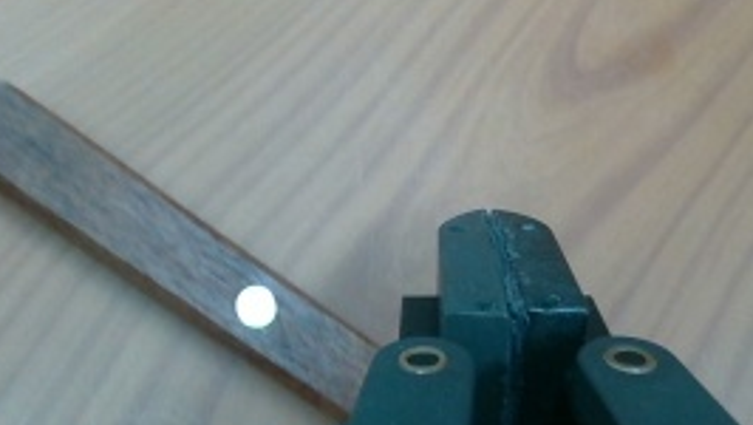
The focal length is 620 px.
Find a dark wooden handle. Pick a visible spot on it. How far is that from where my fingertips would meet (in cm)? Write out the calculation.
Where the fingertips would meet: at (476, 296), depth ≈ 11.4 cm
Dark wooden handle: at (12, 145), depth ≈ 10.7 cm
Ahead = object depth - fingertip depth = 10.7 - 11.4 = -0.7 cm
Right of the fingertips ≈ -8.2 cm
Down from the fingertips ≈ -2.7 cm
Straight-line distance = sqrt(ahead^2 + right^2 + down^2) = sqrt((-0.7)^2 + (-8.2)^2 + (-2.7)^2) = 8.7 cm
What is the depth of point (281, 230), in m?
0.12
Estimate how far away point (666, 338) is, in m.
0.12
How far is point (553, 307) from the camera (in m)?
0.08
